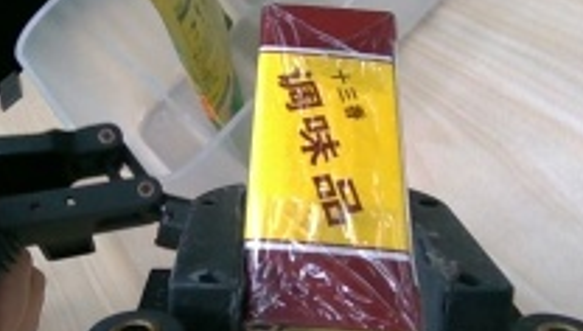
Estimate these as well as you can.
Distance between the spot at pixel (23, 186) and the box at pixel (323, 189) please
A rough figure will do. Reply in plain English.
It's about 14 cm.
